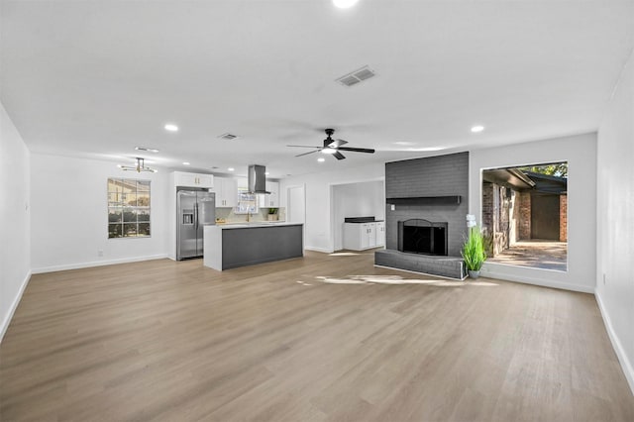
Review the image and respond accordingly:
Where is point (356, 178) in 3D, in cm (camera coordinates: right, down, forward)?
(109, -90, 768)

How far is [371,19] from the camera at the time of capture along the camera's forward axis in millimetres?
1685

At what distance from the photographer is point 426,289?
4.43 m

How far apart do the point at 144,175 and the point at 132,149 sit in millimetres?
2245

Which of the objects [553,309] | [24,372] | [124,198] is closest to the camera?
[24,372]

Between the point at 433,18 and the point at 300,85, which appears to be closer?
the point at 433,18

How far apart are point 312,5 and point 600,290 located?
4.87m

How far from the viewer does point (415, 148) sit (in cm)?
524

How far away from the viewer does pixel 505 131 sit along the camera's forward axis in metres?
4.12

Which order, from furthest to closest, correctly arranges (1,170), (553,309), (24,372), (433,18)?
(553,309)
(1,170)
(24,372)
(433,18)

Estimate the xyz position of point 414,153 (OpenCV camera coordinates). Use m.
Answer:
(2.02, -1.20, 5.70)

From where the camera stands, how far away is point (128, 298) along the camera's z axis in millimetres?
4082

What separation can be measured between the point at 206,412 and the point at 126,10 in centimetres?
250

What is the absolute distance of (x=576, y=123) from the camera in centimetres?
373

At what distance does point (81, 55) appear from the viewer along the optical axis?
6.84ft

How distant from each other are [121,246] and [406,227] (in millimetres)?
6940

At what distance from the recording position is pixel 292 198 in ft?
32.5

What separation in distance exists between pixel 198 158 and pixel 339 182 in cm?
388

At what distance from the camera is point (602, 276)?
359 centimetres

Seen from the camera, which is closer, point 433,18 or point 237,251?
point 433,18

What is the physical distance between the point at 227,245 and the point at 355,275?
9.42 ft

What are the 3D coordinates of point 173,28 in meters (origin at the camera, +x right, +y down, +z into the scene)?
(-0.91, -1.17, 1.76)

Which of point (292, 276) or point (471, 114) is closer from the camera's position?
point (471, 114)
